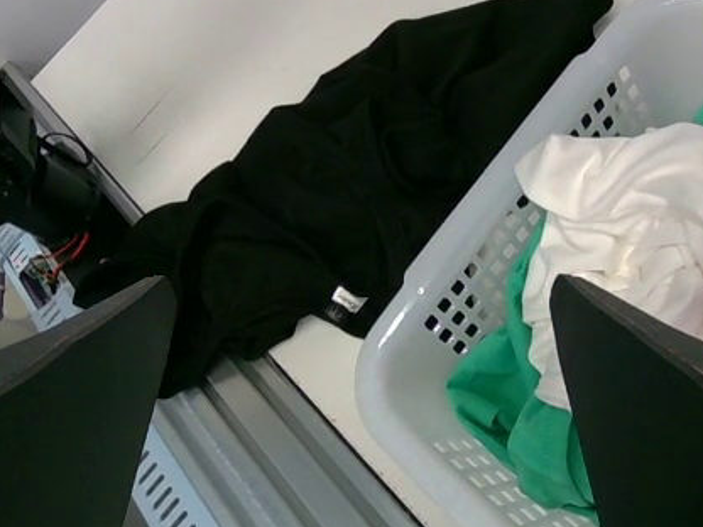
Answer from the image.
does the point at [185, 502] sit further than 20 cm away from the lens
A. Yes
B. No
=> A. Yes
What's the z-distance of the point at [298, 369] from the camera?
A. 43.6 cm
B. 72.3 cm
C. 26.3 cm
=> A. 43.6 cm
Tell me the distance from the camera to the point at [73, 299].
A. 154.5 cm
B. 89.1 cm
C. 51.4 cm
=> C. 51.4 cm
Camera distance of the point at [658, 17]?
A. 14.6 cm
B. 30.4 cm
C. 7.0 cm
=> B. 30.4 cm
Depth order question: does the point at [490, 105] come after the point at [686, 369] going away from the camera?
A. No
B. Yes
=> B. Yes
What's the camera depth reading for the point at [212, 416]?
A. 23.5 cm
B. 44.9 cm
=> B. 44.9 cm
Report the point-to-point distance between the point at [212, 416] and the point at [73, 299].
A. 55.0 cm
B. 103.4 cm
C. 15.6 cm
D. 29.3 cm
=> C. 15.6 cm
